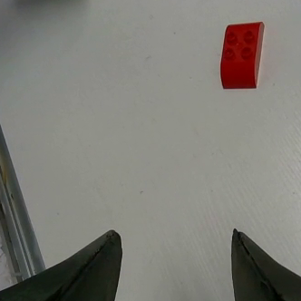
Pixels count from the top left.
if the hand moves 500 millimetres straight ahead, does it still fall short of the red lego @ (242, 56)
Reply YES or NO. NO
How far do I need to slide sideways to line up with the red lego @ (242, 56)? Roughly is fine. Maybe 51 millimetres to the right.
